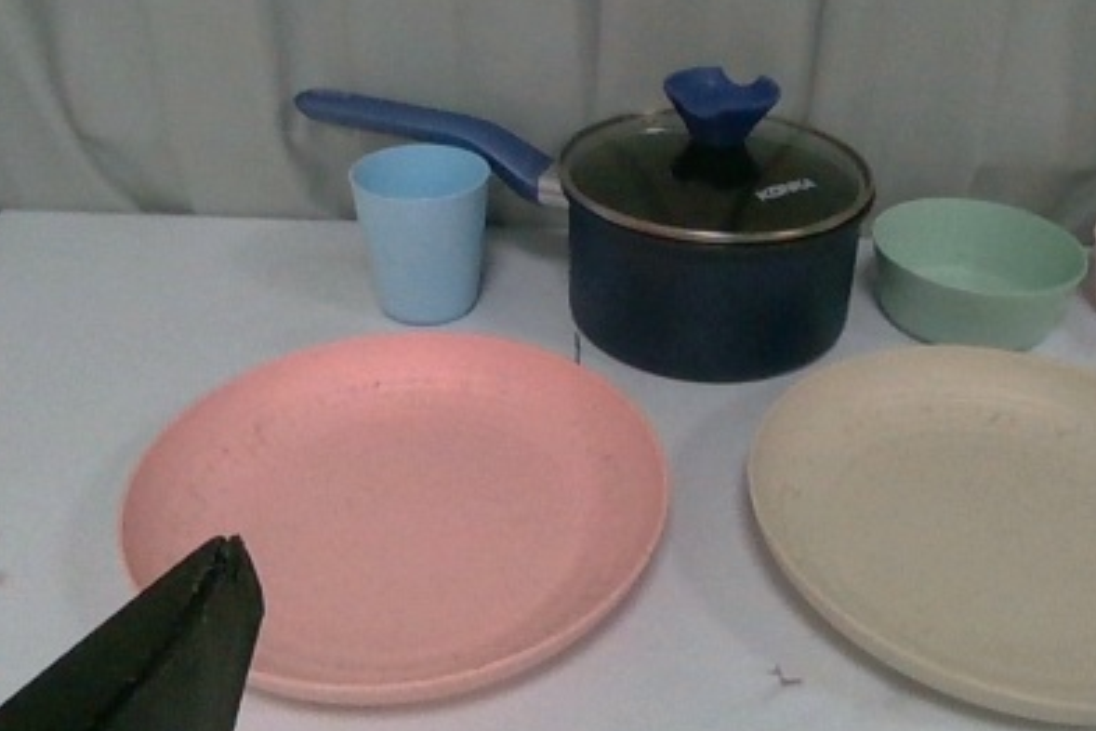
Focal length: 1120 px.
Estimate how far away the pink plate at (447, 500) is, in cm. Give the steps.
Real size ≈ 21.9 cm
Edge pixels: (123, 543), (667, 494)
Size in pixels = √((667 - 123)² + (543 - 494)²) = 546 px
Depth = focal length × real size / size in pixels = 1120 × 21.9 / 546 = 44.9 cm
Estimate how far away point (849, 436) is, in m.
0.530
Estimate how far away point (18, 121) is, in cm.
69.3
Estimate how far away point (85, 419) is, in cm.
55.5
